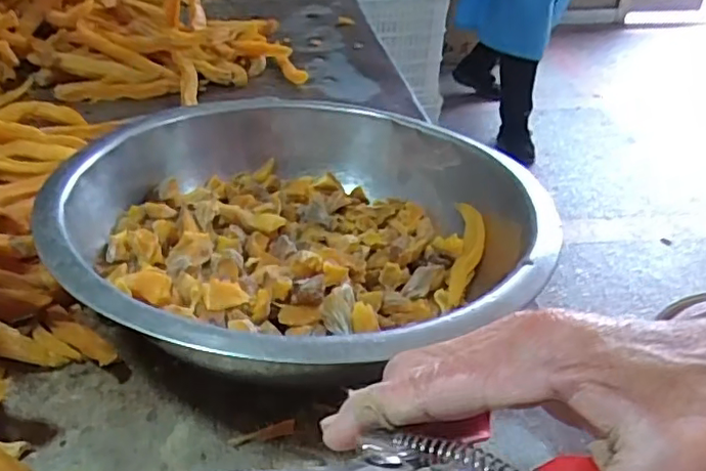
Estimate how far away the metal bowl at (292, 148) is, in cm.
39.6
